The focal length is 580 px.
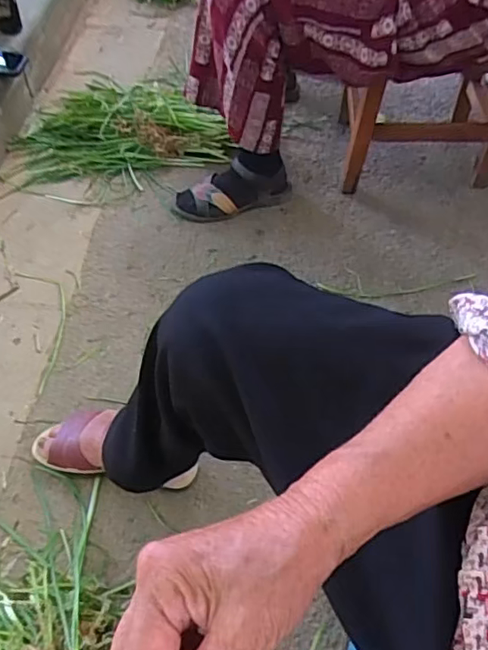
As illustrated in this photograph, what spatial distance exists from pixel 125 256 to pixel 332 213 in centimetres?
42.7

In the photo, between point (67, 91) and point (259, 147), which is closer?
point (259, 147)

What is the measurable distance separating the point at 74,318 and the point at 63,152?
18.56 inches

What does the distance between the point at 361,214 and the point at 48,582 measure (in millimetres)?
862

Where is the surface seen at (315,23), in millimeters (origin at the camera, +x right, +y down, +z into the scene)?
(109, -460, 890)

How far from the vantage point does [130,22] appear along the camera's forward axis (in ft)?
5.467

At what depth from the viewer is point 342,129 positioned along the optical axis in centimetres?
134.9

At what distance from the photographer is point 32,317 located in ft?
3.353

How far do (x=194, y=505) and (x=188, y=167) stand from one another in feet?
2.459

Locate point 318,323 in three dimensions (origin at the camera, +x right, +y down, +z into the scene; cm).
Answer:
(5.4, -0.1, 41.6)

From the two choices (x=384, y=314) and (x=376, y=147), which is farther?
(x=376, y=147)

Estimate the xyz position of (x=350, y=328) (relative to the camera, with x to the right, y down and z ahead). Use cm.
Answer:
(7.6, 0.3, 41.2)

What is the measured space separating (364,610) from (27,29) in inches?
58.21

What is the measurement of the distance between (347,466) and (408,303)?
785mm

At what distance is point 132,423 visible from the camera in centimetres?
62.5

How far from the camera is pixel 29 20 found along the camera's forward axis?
1.388 m

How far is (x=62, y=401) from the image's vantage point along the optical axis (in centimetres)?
91.2

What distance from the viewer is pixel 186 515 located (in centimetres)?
80.4

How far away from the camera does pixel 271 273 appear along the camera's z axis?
1.486ft

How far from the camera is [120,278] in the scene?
42.23 inches

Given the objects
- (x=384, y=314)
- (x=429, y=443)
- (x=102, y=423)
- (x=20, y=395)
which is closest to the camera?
(x=429, y=443)

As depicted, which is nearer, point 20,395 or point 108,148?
point 20,395

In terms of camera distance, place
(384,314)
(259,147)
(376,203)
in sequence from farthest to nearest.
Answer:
(376,203) → (259,147) → (384,314)
